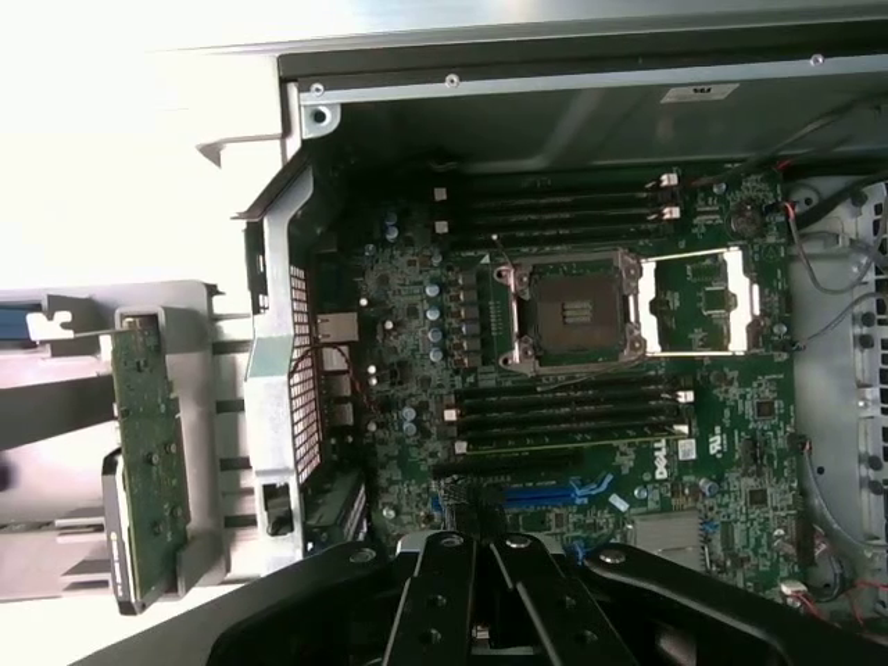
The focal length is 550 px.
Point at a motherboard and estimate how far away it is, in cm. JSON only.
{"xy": [557, 360], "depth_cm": 35.2}
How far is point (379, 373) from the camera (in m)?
0.347
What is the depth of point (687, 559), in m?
0.353
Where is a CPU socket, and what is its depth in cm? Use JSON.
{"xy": [572, 301], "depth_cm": 35.0}
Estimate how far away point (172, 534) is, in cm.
32.9
